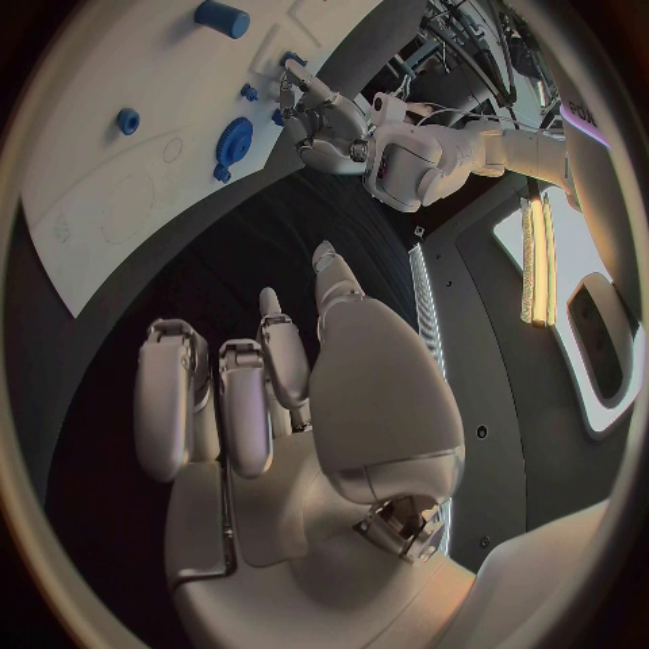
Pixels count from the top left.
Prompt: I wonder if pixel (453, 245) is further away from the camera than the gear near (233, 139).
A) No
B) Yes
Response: B

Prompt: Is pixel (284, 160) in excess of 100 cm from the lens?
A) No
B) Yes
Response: A

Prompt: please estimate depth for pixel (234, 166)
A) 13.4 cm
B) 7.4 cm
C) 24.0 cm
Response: C

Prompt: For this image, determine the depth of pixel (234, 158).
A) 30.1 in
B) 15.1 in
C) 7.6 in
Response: C

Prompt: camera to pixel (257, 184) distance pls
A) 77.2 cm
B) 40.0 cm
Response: B

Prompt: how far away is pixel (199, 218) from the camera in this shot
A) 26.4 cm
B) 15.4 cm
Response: A

